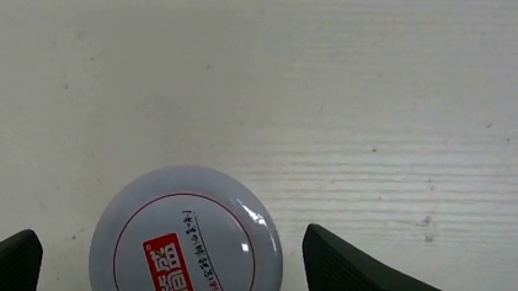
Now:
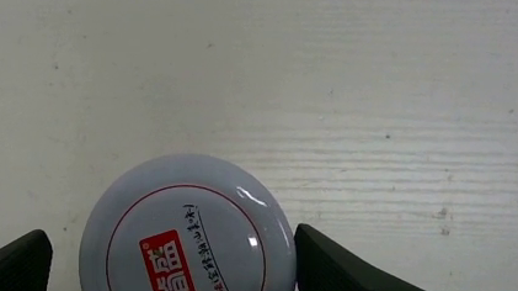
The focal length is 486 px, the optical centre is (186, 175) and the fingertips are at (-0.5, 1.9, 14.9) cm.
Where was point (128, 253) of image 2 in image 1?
[133, 254]
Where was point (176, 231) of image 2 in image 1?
[176, 234]
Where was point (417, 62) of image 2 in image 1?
[402, 80]
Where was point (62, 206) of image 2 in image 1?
[71, 216]
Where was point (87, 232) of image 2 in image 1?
[96, 237]
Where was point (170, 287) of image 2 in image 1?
[170, 284]
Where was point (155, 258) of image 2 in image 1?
[157, 258]
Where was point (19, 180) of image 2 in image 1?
[31, 192]
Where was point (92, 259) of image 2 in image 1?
[101, 260]
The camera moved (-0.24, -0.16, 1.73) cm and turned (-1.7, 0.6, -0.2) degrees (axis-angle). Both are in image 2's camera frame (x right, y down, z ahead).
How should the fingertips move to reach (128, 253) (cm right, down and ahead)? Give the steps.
In image 1: (133, 254)
Lens distortion: small
With the camera's turn undone = (133, 254) rotated by (1.7, -0.6, 0.2) degrees = (128, 239)
Parallax in y = 239 - 253 = -14 px
Pixels from centre = 239 - 175 = 64 px
Depth = (focal length * move down - pixels from centre * move ahead) / parallax = (486 * (-0.16) - 64 * 1.73) / (-14) = (-77.76 - 110.72) / (-14) = -188.48 / (-14) = 13.5 cm
Right of the camera = (x - centre x) * depth / focal length = (128 - 186) * 13.5 / 486 = -1.6 cm
Down from the camera = (y - centre y) * depth / focal length = (253 - 175) * 13.5 / 486 = 2.2 cm
Offset = (right, down, depth) - fingertips = (-1.6, 2.2, 13.5) - (-0.5, 1.9, 14.9) = (-1.1, 0.3, -1.4) cm
Between the fingers? yes
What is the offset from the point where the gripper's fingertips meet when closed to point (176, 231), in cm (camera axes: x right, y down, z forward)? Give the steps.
In image 1: (176, 234)
Lens distortion: small
With the camera's turn undone = (176, 234) rotated by (1.7, -0.6, 0.2) degrees = (171, 219)
Parallax in y = 219 - 231 = -12 px
Pixels from centre = 219 - 175 = 44 px
Depth = (focal length * move down - pixels from centre * move ahead) / parallax = (486 * (-0.16) - 44 * 1.73) / (-12) = (-77.76 - 76.12) / (-12) = -153.88 / (-12) = 12.8 cm
Right of the camera = (x - centre x) * depth / focal length = (176 - 186) * 12.8 / 486 = -0.3 cm
Down from the camera = (y - centre y) * depth / focal length = (231 - 175) * 12.8 / 486 = 1.5 cm
Offset = (right, down, depth) - fingertips = (-0.3, 1.5, 12.8) - (-0.5, 1.9, 14.9) = (0.2, -0.4, -2.1) cm
Between the fingers? no
